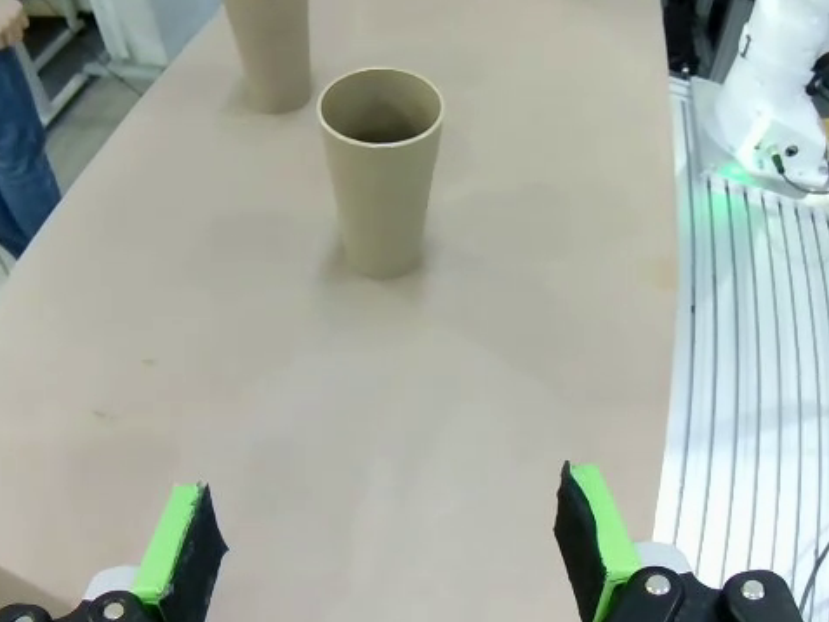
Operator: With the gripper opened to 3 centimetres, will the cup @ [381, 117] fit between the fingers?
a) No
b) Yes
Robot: a
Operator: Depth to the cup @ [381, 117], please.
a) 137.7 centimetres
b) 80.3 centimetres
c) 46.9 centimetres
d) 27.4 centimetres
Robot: c
